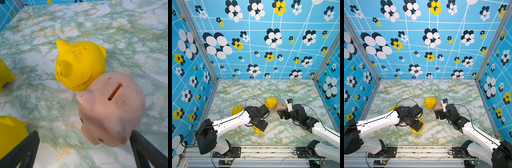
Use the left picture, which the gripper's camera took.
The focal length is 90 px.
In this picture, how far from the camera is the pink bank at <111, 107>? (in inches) It's roughly 4.8 in from the lens.
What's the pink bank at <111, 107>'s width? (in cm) The pink bank at <111, 107>: about 9.6 cm.
